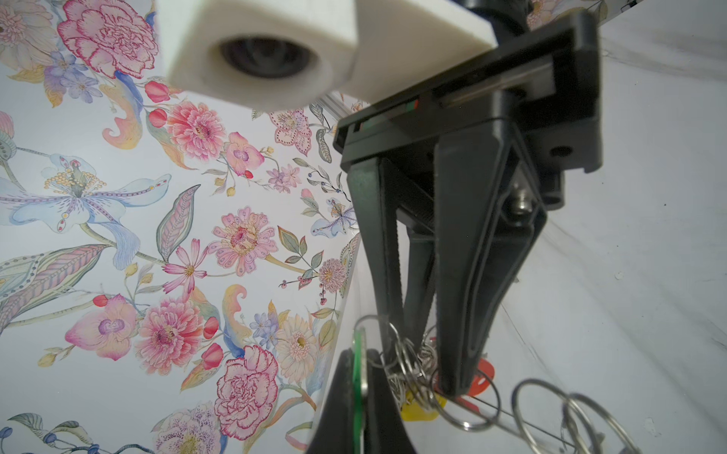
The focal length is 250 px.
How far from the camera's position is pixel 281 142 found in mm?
725

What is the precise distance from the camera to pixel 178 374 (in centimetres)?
47.9

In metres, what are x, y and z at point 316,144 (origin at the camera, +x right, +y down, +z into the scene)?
(-0.134, -0.224, 0.800)

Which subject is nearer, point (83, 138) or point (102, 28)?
point (83, 138)

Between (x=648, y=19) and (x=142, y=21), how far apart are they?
0.956 meters

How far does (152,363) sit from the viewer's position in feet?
1.508

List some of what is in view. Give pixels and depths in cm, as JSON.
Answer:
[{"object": "green-tagged key", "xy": [359, 373], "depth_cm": 7.9}]

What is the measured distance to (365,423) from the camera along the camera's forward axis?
0.071m

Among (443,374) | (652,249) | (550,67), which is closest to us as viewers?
(550,67)

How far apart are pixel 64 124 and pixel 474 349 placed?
0.695m

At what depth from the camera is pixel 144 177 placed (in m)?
0.508

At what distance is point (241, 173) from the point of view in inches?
25.05

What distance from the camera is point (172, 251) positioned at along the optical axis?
20.28 inches

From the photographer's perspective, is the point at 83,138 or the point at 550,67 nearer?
the point at 550,67

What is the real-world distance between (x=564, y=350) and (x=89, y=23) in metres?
0.947

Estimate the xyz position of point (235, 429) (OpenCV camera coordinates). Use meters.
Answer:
(-0.249, 0.393, 0.512)

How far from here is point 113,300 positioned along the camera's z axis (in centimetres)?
44.5

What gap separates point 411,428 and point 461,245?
1.463ft
